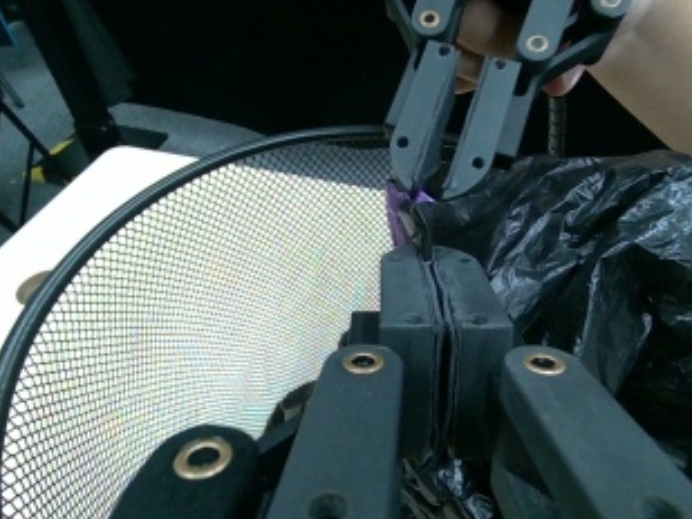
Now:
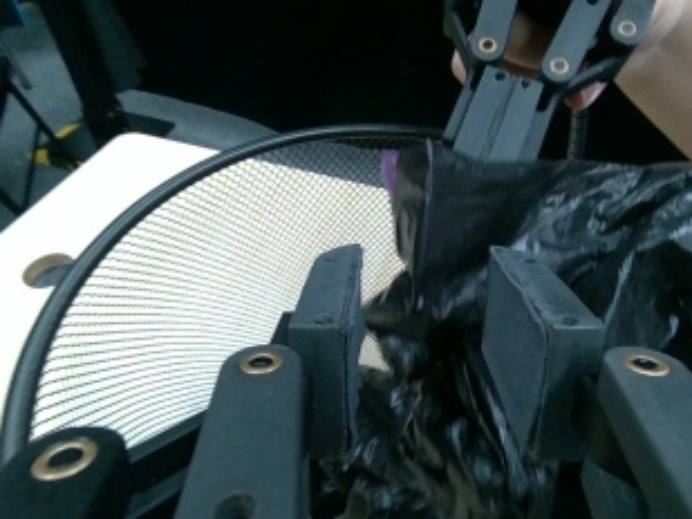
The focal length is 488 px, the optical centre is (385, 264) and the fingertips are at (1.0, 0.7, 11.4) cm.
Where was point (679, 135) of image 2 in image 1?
[658, 125]
